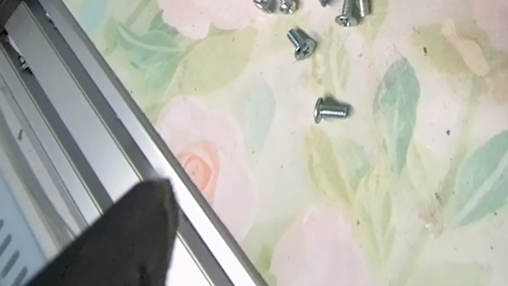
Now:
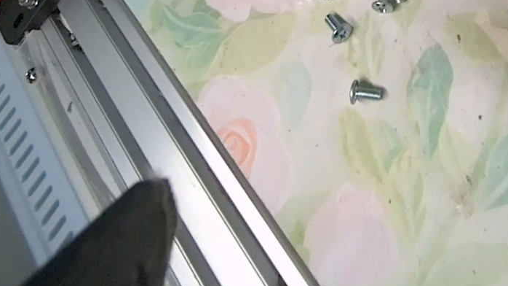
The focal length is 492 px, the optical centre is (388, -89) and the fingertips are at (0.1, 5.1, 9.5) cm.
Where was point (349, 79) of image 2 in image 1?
[314, 97]
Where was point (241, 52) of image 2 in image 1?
[201, 71]
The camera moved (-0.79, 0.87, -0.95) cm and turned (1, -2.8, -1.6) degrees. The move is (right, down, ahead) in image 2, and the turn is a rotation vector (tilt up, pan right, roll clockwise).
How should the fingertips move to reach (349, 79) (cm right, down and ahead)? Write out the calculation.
Same point in image 1: (314, 97)
Lens distortion: small, but non-square pixels can throw off triangulation
Estimated depth ≈ 26.5 cm
Right of the camera ≈ -2.1 cm
Down from the camera ≈ 8.4 cm
Offset = (right, down, depth) - fingertips = (-2.1, 8.4, 26.5) - (0.1, 5.1, 9.5) = (-2.2, 3.3, 17.0) cm
Would closing now pinch that exact spot? no
